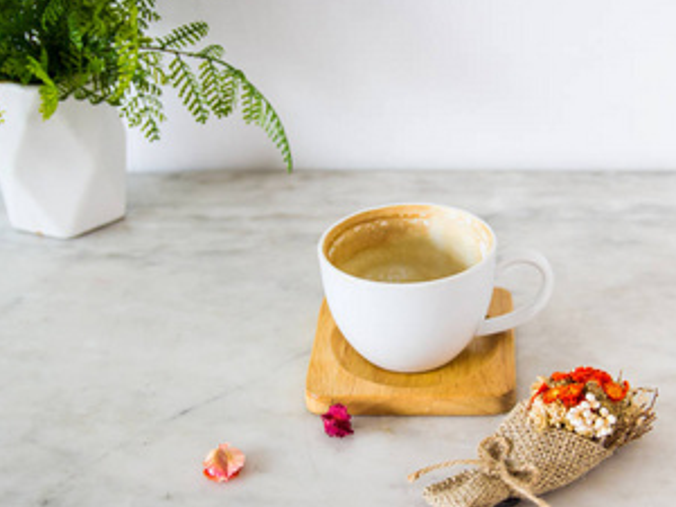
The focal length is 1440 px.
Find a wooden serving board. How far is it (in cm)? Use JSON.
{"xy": [413, 390], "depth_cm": 75.1}
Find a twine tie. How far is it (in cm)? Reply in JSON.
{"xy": [499, 469], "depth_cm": 68.6}
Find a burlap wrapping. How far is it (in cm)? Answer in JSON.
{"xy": [526, 463], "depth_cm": 68.7}
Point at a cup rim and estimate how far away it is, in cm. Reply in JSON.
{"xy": [406, 285], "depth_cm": 71.3}
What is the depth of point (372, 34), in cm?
95.9
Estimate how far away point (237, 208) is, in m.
0.973
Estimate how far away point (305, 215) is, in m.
0.961
